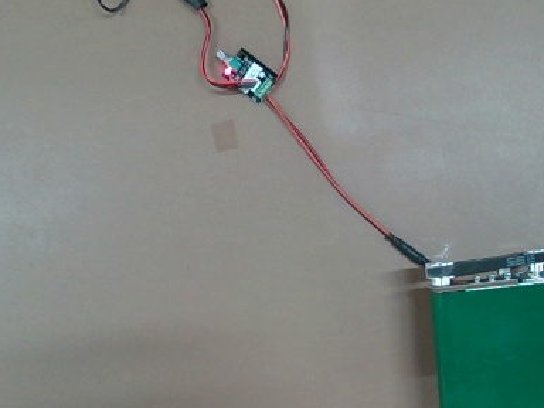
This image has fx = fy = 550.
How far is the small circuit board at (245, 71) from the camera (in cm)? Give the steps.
Actual size ≈ 6.7 cm
Edges: (220, 49), (268, 91)
Size in pixels = sqrt((268 - 220)^2 + (91 - 49)^2) = 64 px
Depth = focal length * actual size / size in pixels = 550 * 6.7 / 64 = 57.6 cm
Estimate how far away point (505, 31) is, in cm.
55.2
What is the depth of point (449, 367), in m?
0.522
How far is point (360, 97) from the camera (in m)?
0.565
